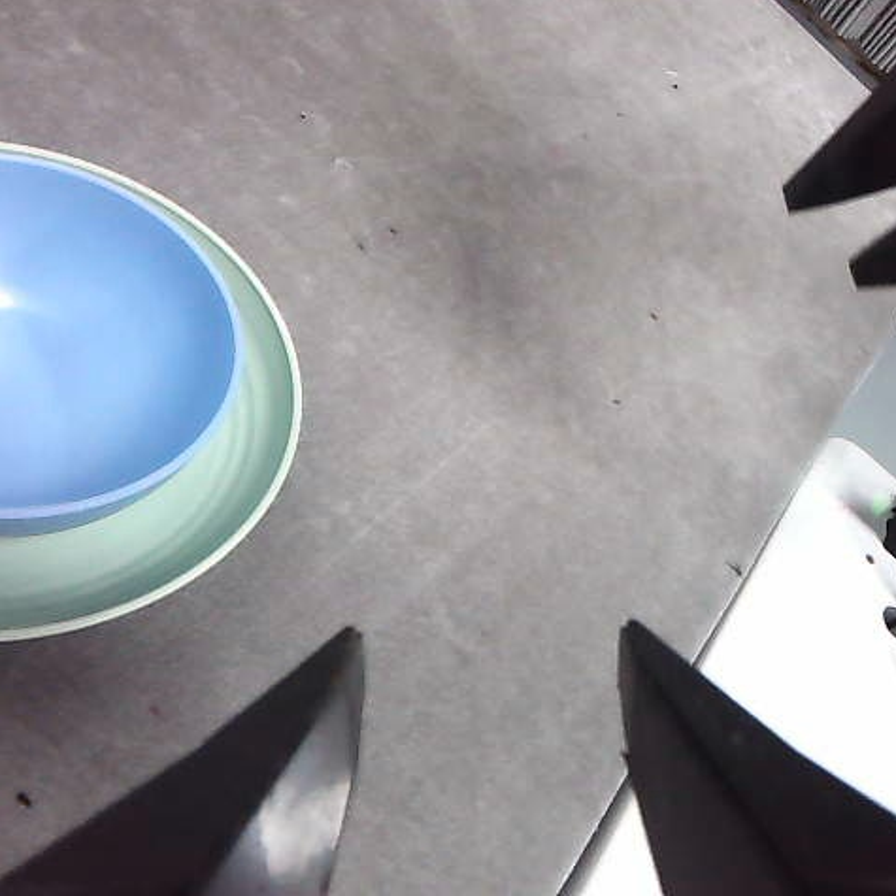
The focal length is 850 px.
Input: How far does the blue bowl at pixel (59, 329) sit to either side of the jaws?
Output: left: 15 cm
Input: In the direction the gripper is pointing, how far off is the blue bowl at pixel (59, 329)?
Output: 19 cm
